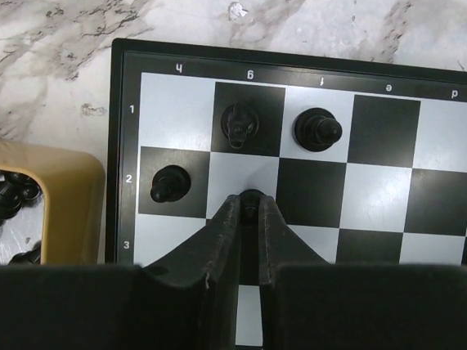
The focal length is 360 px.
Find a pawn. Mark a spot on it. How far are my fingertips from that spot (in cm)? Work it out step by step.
Where the fingertips would meet: at (251, 202), depth ≈ 14.9 cm
Pawn: at (169, 184), depth ≈ 15.7 cm
Forward = object depth - fingertip depth = 15.7 - 14.9 = 0.8 cm
Right of the fingertips ≈ -3.6 cm
Down from the fingertips ≈ -0.7 cm
Total distance = sqrt(forward^2 + right^2 + down^2) = sqrt(0.8^2 + (-3.6)^2 + (-0.7)^2) = 3.8 cm
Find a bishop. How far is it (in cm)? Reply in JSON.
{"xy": [316, 129], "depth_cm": 14.2}
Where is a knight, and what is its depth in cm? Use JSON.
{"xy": [241, 125], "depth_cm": 14.5}
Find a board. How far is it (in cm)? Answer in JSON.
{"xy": [450, 178], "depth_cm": 16.9}
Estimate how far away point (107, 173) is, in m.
0.16
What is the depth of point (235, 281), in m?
0.11
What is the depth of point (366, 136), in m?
0.16
